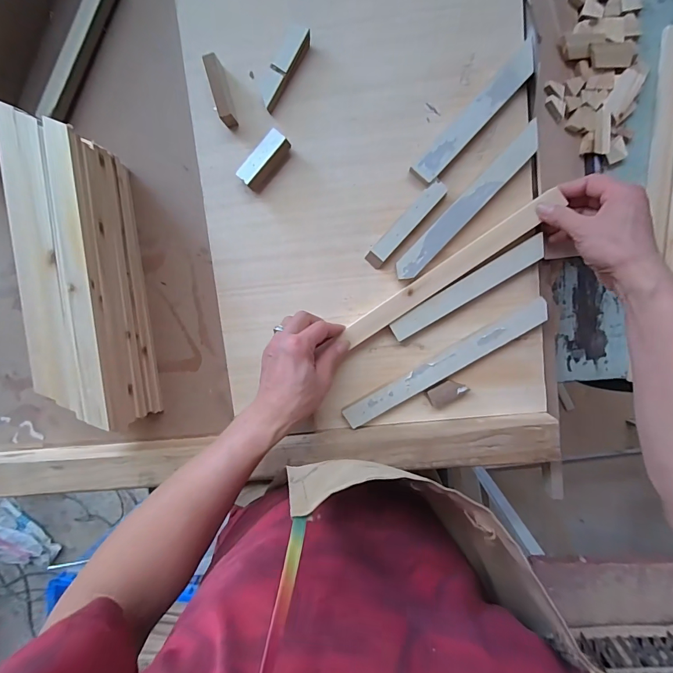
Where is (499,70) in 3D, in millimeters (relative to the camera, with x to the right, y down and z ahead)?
(194, -316, 444)

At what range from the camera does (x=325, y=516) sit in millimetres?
333

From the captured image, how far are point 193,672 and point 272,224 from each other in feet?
1.47

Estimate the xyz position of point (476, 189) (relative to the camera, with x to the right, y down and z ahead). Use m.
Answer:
(0.172, -0.181, 0.461)

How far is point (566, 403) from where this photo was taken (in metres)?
1.36

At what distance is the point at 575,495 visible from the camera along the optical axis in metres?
1.46

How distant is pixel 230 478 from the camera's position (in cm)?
38.8

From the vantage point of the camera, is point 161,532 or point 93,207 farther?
point 93,207

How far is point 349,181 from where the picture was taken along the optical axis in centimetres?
48.9

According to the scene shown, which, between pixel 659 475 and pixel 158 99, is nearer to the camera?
pixel 659 475

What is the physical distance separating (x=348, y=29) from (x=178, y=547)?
619 mm

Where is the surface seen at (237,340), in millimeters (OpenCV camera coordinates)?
(-138, 6, 523)

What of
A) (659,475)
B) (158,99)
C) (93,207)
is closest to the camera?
(659,475)

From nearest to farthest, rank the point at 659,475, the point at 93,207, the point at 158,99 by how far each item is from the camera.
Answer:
the point at 659,475 < the point at 93,207 < the point at 158,99

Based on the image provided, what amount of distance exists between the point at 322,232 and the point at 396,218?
97 mm

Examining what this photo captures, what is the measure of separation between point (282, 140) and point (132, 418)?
1.332ft

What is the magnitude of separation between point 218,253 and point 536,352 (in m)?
0.45

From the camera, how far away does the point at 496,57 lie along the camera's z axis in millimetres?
447

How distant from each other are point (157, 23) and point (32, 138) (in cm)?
24.0

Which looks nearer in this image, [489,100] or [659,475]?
[659,475]

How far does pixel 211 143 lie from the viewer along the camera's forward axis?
493 mm

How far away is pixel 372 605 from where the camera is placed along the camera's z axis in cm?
23.8

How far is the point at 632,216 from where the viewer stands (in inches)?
14.77
